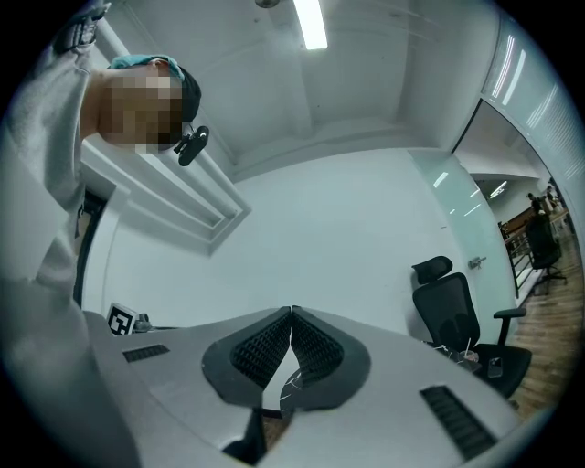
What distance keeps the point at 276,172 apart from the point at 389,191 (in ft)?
4.089

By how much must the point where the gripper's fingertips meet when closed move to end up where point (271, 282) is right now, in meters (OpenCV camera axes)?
(-0.167, 0.329, 0.974)

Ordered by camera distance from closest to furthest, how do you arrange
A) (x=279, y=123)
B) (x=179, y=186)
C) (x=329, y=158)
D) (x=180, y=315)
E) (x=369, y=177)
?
(x=180, y=315)
(x=179, y=186)
(x=369, y=177)
(x=329, y=158)
(x=279, y=123)

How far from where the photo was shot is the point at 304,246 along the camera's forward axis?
3.732 feet

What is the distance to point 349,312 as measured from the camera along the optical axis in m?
0.881

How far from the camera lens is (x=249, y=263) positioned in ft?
3.893

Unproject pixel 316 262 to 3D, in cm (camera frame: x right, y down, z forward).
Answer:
(18.3, 21.3, 106.8)

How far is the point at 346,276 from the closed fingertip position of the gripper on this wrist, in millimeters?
997

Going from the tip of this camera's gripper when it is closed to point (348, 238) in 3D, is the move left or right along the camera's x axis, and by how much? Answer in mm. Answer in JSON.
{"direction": "right", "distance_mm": 458}

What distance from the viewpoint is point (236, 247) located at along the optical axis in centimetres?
127.9

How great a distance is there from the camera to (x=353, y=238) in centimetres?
107.4

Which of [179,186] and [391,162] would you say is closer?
[179,186]

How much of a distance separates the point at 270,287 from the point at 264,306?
161 mm

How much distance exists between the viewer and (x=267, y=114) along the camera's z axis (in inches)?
61.38

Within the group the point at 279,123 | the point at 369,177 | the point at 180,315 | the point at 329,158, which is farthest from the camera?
the point at 279,123

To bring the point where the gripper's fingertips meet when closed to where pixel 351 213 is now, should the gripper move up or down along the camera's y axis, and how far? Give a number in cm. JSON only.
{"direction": "up", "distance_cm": 25.1}

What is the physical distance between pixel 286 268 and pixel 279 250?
16.5 centimetres

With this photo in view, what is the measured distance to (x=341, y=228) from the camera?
3.693 feet

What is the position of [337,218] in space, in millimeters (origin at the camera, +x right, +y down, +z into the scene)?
(387, -156, 1169)

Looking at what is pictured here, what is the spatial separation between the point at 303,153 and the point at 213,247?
168.9 centimetres

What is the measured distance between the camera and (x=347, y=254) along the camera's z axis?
3.404ft

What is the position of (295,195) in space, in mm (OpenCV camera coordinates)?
(23, -409, 1354)

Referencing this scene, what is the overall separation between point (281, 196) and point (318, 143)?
115.8 centimetres

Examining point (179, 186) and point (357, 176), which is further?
point (357, 176)

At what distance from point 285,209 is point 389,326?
4.293 feet

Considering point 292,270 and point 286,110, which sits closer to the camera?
point 292,270

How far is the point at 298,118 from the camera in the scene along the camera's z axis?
5.217ft
